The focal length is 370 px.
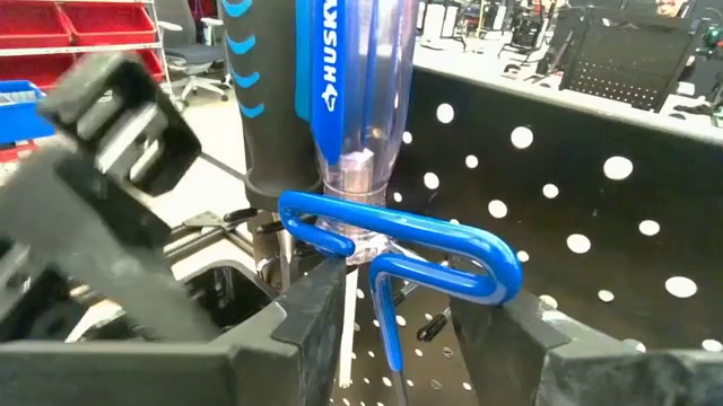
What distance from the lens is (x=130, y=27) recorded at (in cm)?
282.4

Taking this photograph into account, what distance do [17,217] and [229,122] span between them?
3280 millimetres

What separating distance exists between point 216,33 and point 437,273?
4.069m

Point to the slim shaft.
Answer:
(343, 332)

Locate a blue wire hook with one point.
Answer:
[452,236]

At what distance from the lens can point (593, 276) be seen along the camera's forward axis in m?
0.137

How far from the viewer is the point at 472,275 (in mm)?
77

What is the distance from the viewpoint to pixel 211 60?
3437 mm

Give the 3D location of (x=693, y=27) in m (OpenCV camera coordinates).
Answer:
(1.469, -0.789, 1.605)

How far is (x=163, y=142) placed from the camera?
159 millimetres

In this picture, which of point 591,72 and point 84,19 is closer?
point 591,72

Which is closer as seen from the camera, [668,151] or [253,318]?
[253,318]

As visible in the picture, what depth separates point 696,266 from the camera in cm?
11.5

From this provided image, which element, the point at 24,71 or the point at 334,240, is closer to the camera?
the point at 334,240

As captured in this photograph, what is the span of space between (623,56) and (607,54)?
0.226ft

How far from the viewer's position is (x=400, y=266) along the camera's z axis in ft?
0.286

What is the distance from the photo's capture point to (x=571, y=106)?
121 millimetres

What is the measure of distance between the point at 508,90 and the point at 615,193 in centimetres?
5.1

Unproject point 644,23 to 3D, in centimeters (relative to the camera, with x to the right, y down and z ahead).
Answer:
(132.3, -85.4, 169.0)
